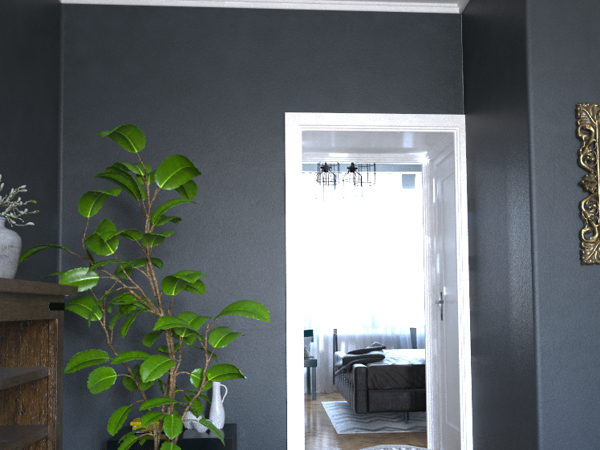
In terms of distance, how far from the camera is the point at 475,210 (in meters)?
4.25

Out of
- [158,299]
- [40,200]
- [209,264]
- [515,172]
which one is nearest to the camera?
[158,299]

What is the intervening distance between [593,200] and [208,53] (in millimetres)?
2482

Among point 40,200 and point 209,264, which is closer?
point 40,200

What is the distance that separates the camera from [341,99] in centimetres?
451

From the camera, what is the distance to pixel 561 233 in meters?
3.31

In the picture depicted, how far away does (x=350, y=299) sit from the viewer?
892 cm

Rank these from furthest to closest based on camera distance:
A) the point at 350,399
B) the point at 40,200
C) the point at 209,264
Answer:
the point at 350,399
the point at 209,264
the point at 40,200

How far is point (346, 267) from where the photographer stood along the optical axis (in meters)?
8.92

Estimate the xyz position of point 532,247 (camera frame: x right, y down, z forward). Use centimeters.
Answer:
(109, 11, 330)

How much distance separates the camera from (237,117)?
14.7 ft

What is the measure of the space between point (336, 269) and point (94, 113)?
4998 mm

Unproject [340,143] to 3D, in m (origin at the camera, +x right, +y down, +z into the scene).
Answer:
(0.29, -0.58, 5.07)

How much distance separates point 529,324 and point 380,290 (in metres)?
5.59

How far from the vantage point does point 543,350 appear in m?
3.24

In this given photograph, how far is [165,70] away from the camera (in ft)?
14.7

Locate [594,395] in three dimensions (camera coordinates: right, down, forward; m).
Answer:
(1.38, 0.79, 3.23)

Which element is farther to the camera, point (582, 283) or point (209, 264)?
point (209, 264)

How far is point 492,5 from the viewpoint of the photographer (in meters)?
3.96

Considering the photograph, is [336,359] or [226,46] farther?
[336,359]

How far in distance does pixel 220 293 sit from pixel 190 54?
1.50m

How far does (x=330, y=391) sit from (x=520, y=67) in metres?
6.02

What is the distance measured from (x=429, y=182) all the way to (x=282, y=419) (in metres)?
2.17
